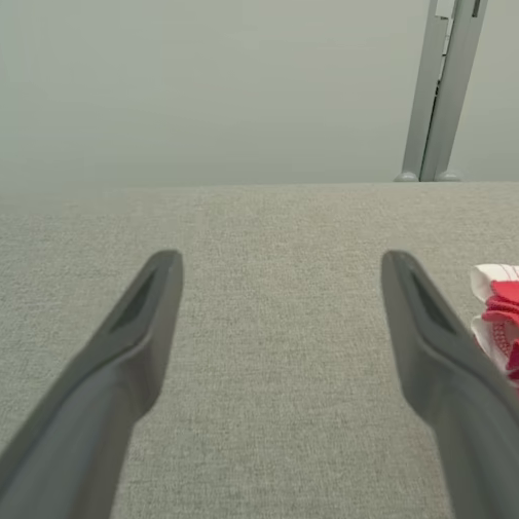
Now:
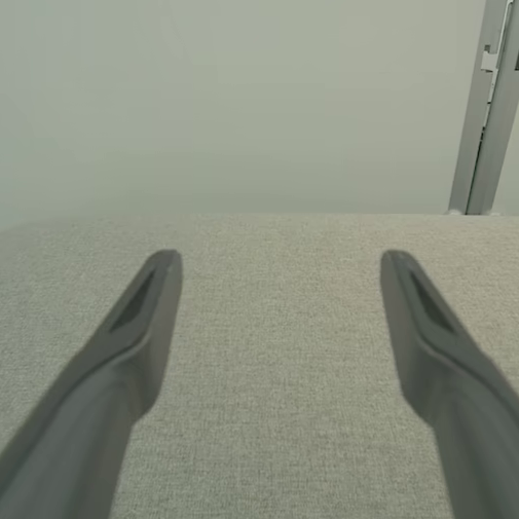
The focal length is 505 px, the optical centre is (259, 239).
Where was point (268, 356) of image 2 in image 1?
[175, 379]
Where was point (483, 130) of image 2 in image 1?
[438, 84]
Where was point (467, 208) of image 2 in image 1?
[421, 170]
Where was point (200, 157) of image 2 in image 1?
[127, 121]
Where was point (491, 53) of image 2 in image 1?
out of view
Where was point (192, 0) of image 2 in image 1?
out of view
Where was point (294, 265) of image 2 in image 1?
[217, 254]
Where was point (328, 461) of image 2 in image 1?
out of view
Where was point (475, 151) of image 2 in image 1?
[428, 108]
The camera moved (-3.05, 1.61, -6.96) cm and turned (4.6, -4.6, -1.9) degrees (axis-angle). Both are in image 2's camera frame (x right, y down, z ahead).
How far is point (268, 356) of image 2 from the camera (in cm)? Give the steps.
Same point in image 1: (175, 379)
Lens distortion: small
Without the rotation = (175, 379) rotated by (-4.6, 4.6, 1.9) degrees = (209, 420)
Parallax in y = 420 - 356 = 64 px
Pixels from centre = 420 - 239 = 181 px
Depth = (focal length × move down - pixels from centre × move ahead) / parallax = (505 × 1.61 - 181 × (-6.96)) / 64 = (813.05 - (-1259.76)) / 64 = 2072.81 / 64 = 32.4 cm
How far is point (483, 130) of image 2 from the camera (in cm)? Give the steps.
Same point in image 1: (438, 84)
Lens distortion: small
Without the rotation = (438, 84) rotated by (-4.6, 4.6, 1.9) degrees = (485, 130)
Parallax in x = 485 - 483 = 2 px, too small to triangulate
Depth by eye ≈ 76.9 cm
